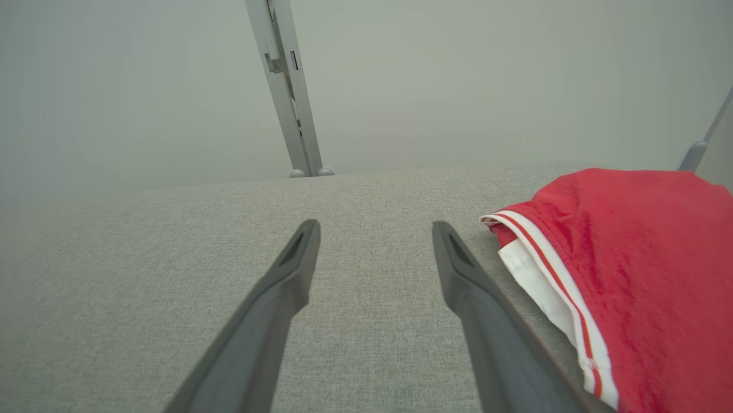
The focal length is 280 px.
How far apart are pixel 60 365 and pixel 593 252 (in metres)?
0.381

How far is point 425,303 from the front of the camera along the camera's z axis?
20.8cm

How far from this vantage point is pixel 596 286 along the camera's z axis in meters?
0.174

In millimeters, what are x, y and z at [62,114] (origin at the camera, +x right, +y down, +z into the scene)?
(-731, -217, 650)

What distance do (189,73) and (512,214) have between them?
68.5 cm

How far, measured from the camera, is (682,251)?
15.5 centimetres

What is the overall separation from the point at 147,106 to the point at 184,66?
143 millimetres

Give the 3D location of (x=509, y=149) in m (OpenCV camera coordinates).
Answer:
(0.338, -0.128, 0.659)

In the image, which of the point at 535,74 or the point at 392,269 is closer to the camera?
the point at 392,269

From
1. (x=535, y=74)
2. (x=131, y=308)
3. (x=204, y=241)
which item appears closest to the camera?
(x=131, y=308)

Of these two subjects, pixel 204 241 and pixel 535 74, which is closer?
pixel 204 241

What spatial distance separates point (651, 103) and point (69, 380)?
986 mm

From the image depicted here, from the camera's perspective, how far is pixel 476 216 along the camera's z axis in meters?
0.285

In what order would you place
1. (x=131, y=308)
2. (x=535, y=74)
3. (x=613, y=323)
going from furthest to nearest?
(x=535, y=74) → (x=131, y=308) → (x=613, y=323)

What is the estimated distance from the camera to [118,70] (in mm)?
596

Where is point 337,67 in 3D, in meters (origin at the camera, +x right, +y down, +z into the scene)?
(-0.057, -0.282, 0.584)

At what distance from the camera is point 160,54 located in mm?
579

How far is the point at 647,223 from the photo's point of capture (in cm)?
17.4

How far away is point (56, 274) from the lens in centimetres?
27.7

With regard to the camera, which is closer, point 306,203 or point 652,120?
point 306,203

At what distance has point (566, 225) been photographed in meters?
0.196

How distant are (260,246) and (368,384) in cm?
16.5

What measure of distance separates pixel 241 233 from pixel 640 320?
32.1 cm
